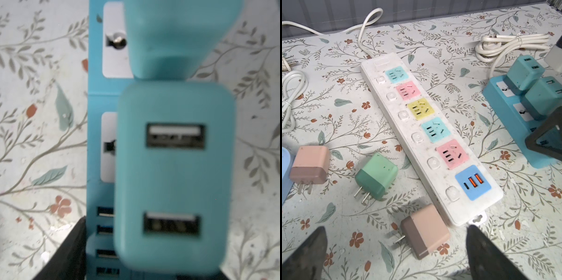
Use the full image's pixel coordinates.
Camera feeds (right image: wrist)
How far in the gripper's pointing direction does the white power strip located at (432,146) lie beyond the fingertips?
The forward offset of the white power strip located at (432,146) from the gripper's fingertips along the tool axis is 15.3 cm.
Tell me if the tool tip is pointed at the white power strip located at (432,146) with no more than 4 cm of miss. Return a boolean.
false
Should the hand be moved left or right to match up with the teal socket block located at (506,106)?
From the hand's current position, the teal socket block located at (506,106) is to the right.
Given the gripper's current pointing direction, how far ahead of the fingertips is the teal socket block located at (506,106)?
Along the tool axis, the teal socket block located at (506,106) sits beyond the tool tip by 21.6 cm.
